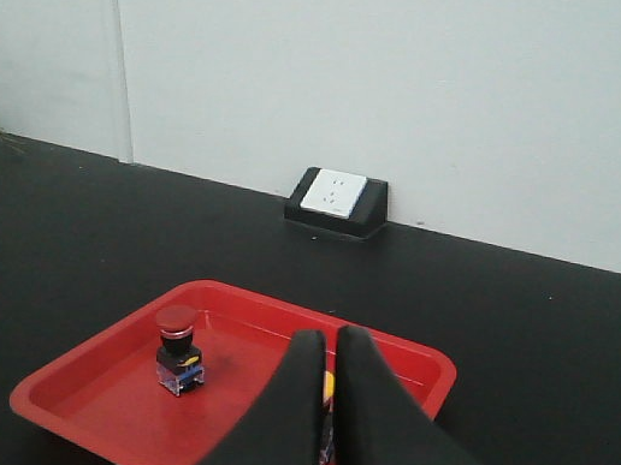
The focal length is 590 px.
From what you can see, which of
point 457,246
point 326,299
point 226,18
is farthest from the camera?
point 226,18

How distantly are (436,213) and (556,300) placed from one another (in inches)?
9.68

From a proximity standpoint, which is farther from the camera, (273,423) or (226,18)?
(226,18)

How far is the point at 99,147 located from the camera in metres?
1.267

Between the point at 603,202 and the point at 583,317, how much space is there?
18.5 cm

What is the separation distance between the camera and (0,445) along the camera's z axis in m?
0.504

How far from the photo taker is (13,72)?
4.307 feet

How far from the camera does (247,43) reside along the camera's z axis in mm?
999

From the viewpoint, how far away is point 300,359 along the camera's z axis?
10.1 cm

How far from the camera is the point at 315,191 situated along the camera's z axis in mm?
960

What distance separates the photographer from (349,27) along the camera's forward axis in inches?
35.34

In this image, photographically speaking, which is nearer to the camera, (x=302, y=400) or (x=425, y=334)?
(x=302, y=400)

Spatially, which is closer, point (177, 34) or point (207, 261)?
point (207, 261)

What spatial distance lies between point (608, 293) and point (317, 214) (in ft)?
1.397

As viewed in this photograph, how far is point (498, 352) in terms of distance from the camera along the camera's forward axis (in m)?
0.641

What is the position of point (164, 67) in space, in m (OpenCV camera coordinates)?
(-0.269, -0.304, 1.104)

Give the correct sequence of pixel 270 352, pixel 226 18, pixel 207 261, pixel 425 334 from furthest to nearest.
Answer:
pixel 226 18 → pixel 207 261 → pixel 425 334 → pixel 270 352

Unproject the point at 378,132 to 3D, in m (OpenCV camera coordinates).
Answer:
(0.107, -0.158, 0.936)

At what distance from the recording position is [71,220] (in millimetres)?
947

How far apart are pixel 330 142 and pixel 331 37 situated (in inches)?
6.54

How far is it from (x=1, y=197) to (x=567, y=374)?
0.913 m

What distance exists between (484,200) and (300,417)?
847mm

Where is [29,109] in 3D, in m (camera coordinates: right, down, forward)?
(-0.616, -0.270, 1.332)
